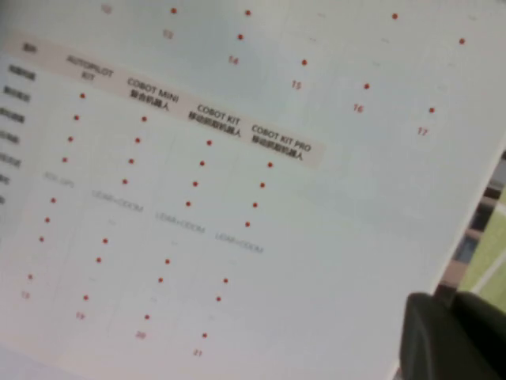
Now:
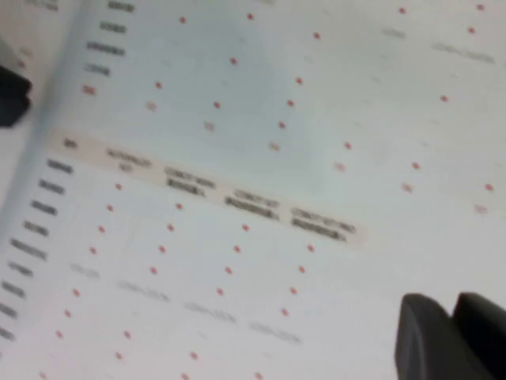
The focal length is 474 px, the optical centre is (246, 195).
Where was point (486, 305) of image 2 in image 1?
on the gripper
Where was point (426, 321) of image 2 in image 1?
on the gripper
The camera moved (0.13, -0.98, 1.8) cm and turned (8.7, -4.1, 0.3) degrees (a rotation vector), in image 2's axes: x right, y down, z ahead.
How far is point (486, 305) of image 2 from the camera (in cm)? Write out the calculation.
Match in image 1: it moves with the camera, so can't triangulate
Depth ≈ 10.6 cm
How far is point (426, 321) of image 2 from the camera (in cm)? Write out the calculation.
Match in image 1: it moves with the camera, so can't triangulate
Depth ≈ 9.7 cm
